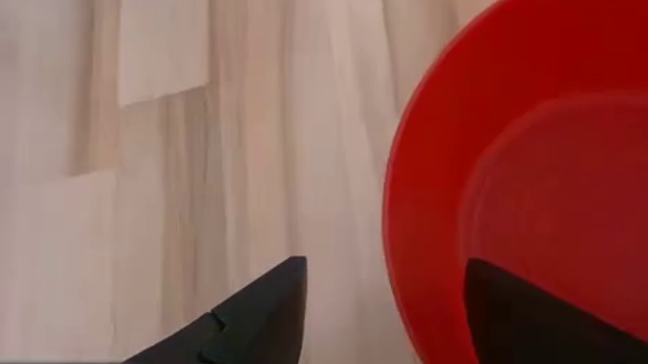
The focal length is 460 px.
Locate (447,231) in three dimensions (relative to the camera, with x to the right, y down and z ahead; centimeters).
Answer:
(3.6, 1.4, 12.8)

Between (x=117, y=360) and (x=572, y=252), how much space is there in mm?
153

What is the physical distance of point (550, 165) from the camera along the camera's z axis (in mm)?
132

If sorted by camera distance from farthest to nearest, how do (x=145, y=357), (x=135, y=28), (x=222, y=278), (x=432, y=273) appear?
(x=135, y=28)
(x=222, y=278)
(x=432, y=273)
(x=145, y=357)

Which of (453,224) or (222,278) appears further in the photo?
(222,278)

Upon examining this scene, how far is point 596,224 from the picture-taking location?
0.413 ft

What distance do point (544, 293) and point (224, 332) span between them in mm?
58

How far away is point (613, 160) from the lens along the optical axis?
128 mm

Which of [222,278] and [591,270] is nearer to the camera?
[591,270]

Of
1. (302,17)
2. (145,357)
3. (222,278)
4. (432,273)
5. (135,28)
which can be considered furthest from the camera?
(135,28)

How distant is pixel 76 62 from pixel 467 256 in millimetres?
183

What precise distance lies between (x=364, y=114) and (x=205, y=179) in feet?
0.21

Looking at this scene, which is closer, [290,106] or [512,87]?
[512,87]

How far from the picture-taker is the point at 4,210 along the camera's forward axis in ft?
0.64

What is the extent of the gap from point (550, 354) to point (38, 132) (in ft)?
0.69

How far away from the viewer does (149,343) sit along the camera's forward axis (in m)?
0.16

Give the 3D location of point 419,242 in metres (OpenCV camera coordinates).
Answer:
(0.024, 0.015, 0.112)

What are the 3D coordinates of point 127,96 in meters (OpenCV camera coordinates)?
(-0.080, -0.035, 0.192)

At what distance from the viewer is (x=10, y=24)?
0.23 meters

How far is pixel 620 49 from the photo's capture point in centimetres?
11.6

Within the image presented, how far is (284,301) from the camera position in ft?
0.26

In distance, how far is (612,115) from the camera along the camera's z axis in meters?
0.13

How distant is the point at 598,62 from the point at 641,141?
1.07 inches
